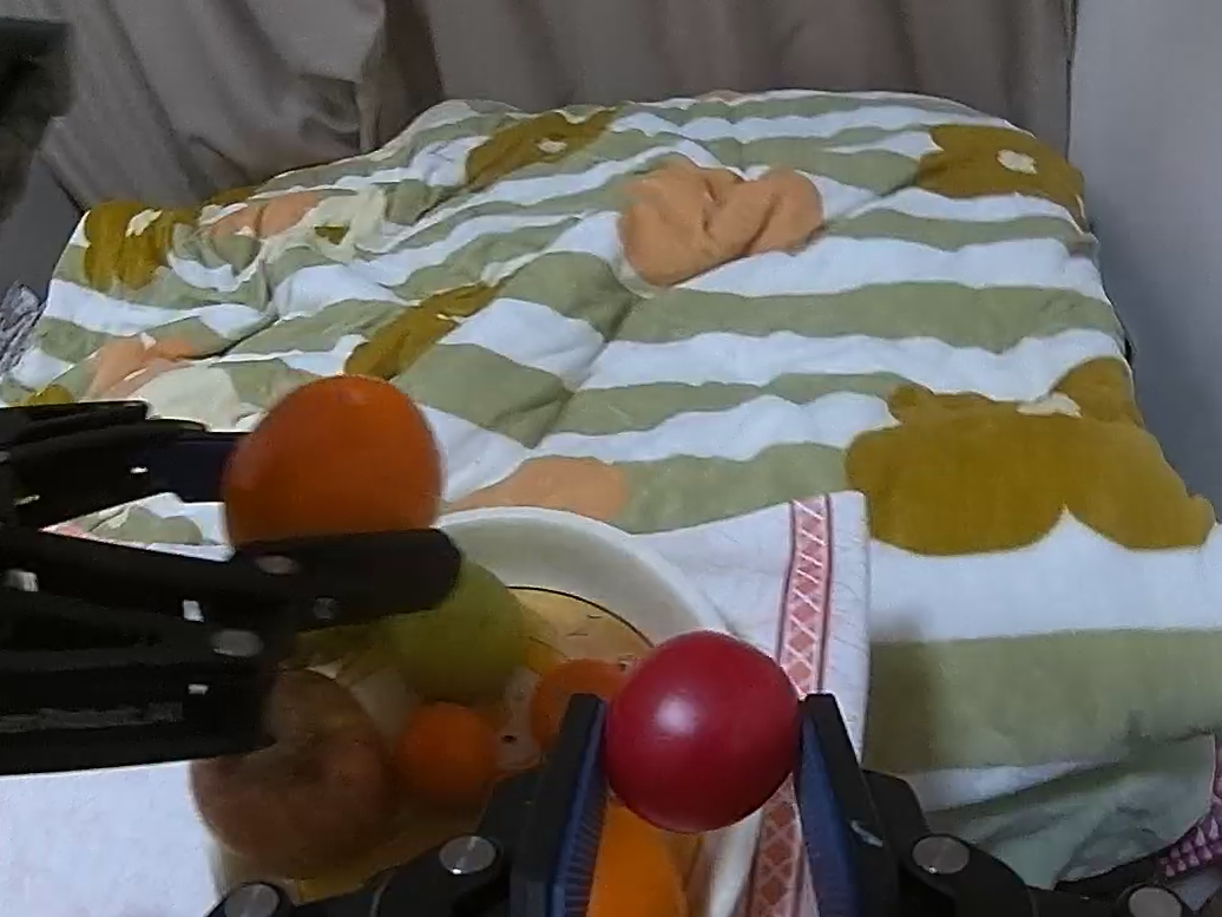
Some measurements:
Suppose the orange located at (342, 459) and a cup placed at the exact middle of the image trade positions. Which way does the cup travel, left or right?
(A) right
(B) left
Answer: (B)
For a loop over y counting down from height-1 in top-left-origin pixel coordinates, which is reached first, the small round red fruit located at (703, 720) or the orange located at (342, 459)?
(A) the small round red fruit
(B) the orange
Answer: (A)
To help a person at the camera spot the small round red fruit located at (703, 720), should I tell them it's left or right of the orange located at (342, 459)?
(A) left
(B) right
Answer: (B)
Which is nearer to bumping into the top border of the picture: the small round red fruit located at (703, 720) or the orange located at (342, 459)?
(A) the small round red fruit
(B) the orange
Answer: (B)
